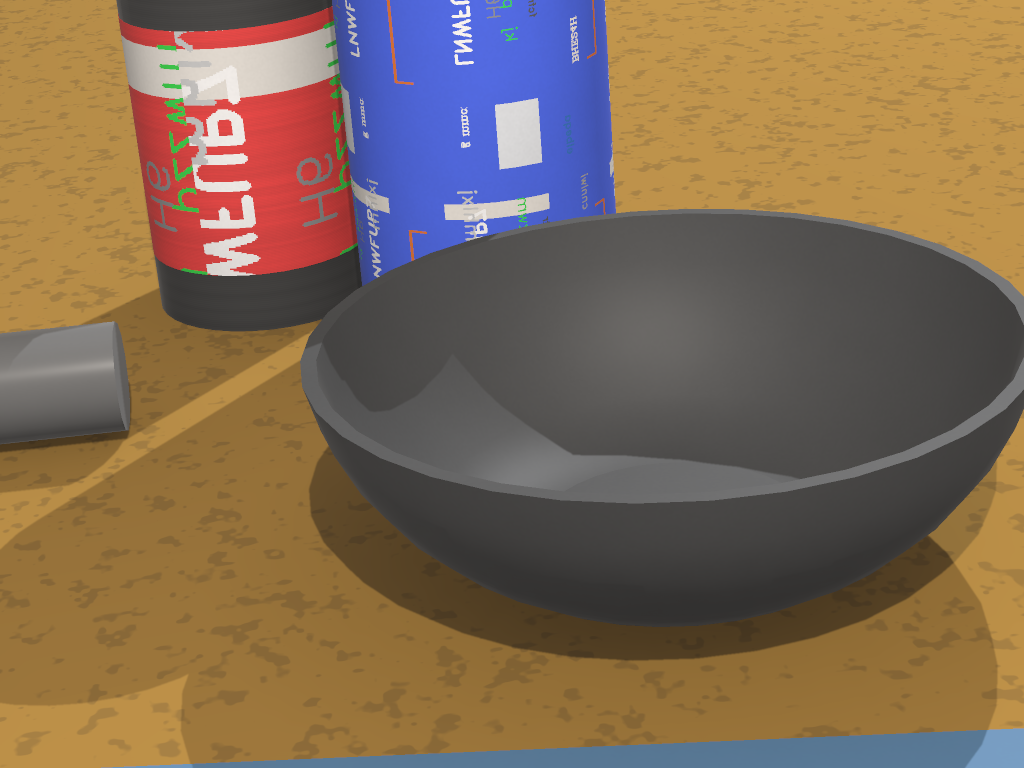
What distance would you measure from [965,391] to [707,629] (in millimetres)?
72

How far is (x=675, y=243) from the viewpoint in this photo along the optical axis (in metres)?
0.44

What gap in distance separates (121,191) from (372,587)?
269 mm

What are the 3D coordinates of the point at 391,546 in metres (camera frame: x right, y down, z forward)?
(-0.024, 0.032, 0.409)

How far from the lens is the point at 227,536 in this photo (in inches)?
16.45

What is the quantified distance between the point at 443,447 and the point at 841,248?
0.307 ft

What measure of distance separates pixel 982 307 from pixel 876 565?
0.232ft

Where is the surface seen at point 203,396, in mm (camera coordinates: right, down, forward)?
(-72, 3, 483)

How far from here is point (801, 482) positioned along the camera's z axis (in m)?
0.33

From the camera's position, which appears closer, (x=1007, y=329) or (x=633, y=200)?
(x=1007, y=329)

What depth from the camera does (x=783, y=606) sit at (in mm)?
355

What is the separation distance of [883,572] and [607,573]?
0.07 meters

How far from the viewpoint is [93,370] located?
45.1 centimetres

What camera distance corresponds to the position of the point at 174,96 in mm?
496

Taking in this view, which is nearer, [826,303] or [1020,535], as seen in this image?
[1020,535]

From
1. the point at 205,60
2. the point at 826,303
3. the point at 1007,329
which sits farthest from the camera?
the point at 205,60

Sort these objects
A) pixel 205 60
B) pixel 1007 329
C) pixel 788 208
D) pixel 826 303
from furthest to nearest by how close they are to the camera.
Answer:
pixel 788 208, pixel 205 60, pixel 826 303, pixel 1007 329

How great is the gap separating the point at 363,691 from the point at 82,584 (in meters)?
0.07

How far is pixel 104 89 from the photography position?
28.97 inches

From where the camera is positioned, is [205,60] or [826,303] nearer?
[826,303]

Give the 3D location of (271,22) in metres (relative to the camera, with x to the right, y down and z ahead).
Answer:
(-0.057, -0.086, 0.488)

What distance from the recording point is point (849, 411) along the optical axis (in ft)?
1.38

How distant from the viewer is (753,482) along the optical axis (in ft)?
1.36
